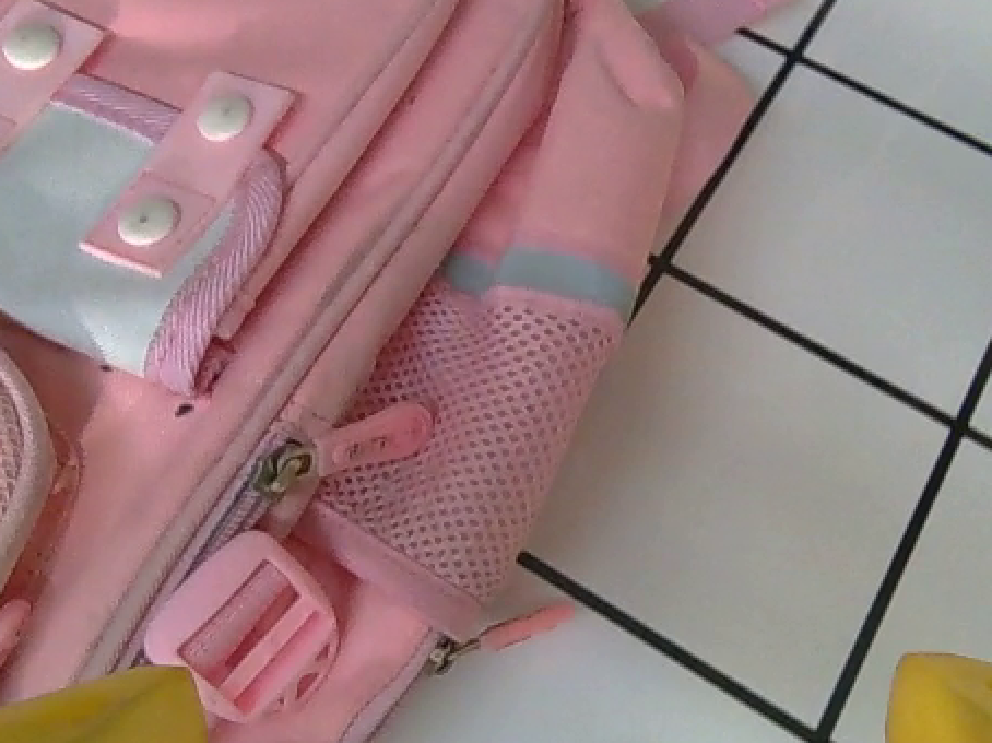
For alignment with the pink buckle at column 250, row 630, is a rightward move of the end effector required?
No
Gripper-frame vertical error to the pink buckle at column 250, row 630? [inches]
2.0 down
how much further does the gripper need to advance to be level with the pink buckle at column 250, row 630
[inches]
2.7
